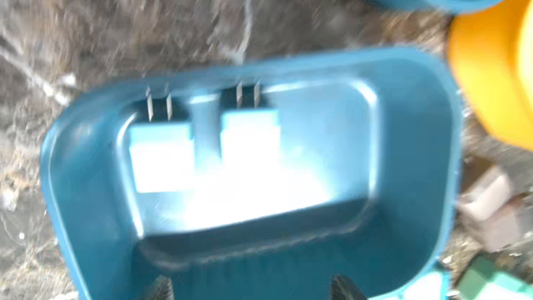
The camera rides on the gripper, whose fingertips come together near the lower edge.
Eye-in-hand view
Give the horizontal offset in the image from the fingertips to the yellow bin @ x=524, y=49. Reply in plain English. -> I'd say 161 mm to the right.
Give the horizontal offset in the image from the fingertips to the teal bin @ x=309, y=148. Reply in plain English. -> I'd say 52 mm to the right.
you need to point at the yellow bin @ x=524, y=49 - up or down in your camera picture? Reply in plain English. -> Up in the wrist-cam view.
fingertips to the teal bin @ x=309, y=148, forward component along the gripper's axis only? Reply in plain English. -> Close to 122 mm.
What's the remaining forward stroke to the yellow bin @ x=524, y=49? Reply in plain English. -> Approximately 88 mm.
